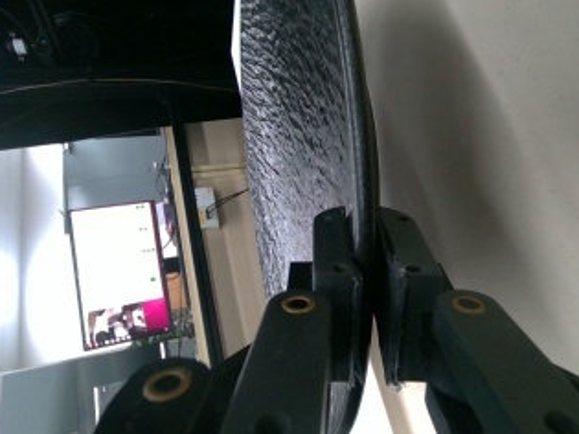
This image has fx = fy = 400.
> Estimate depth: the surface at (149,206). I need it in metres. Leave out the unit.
1.85
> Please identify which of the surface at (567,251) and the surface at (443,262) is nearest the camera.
surface at (567,251)
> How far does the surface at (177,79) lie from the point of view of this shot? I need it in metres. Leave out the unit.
1.40
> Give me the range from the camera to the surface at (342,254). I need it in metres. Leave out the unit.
0.09
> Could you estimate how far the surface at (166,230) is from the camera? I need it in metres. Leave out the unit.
1.93
